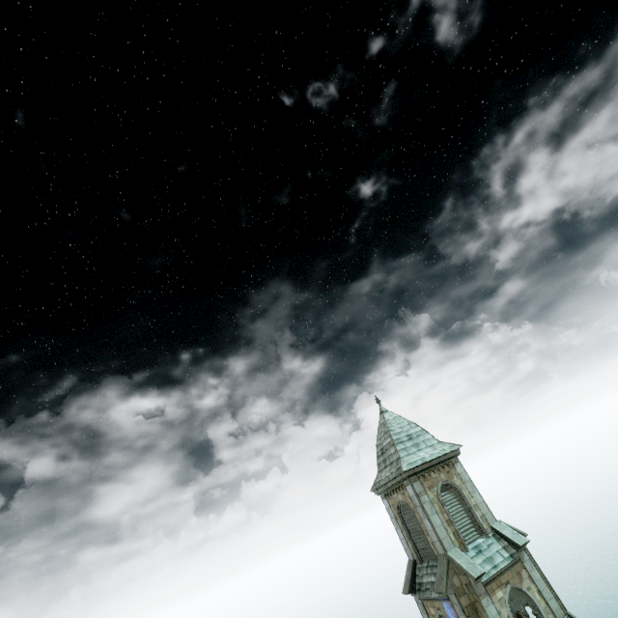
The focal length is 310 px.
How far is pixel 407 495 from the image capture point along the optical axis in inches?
868

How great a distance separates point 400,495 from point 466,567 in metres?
5.50

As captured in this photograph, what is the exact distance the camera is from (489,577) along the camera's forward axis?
18.0 m

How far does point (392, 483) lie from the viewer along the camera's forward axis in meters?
23.0

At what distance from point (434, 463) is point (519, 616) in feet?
36.3

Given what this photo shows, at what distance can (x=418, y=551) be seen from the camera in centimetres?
2170

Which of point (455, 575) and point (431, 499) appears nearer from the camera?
point (455, 575)

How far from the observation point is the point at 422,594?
20203mm

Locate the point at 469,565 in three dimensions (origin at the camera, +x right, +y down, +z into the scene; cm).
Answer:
(942, 1503, 1811)

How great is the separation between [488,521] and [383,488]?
23.2ft

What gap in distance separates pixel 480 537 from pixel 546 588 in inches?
151

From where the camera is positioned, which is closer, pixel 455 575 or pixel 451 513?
pixel 455 575

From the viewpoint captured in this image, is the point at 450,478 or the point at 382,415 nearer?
the point at 450,478

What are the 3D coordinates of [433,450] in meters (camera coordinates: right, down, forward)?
(9.42, 10.74, 23.47)

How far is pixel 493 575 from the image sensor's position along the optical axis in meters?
18.2

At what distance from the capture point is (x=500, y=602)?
17.5 m

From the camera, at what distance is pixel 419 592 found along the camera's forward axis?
20.5 metres

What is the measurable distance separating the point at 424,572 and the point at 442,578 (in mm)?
3205

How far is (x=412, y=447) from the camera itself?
78.0 ft

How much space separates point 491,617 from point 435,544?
12.9ft

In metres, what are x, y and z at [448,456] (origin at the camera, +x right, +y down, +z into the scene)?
(10.48, 11.07, 23.22)
